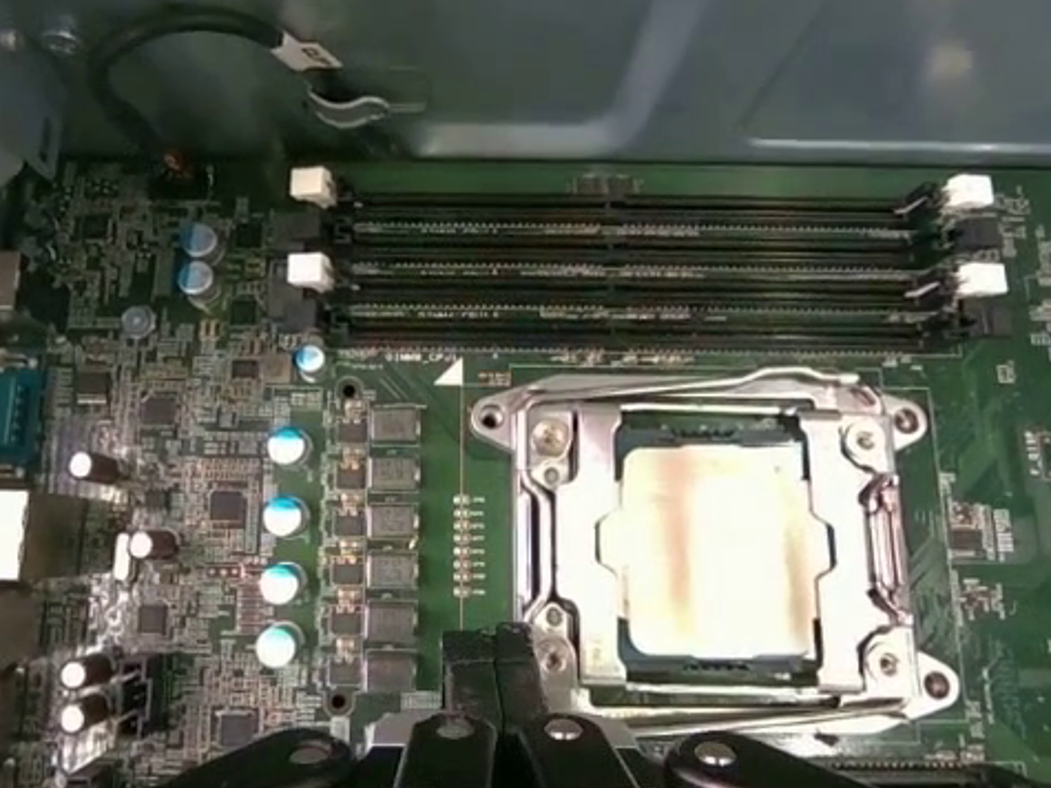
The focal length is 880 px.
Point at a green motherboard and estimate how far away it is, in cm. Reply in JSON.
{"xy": [1025, 488], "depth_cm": 19.5}
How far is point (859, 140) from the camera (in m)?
0.20
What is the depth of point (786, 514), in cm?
18.5
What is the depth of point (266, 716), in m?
0.18
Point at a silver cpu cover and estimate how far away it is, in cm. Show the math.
Location: (711, 536)
Endpoints: (517, 561), (904, 547)
Size in the image = √((904 - 517)² + (561 - 547)²) = 387 px
True size ≈ 8.3 cm
Distance from the camera = focal length × true size / size in the image = 880 × 8.3 / 387 = 18.9 cm
